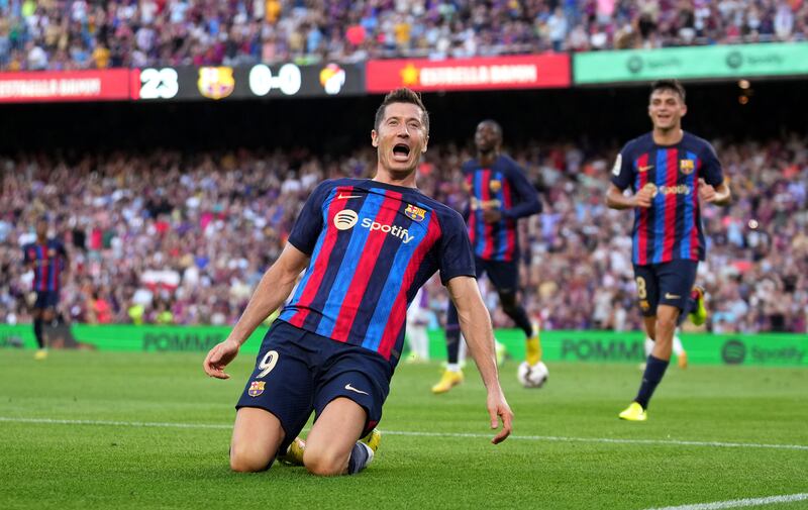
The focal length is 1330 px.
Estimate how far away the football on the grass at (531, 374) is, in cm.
1428.1
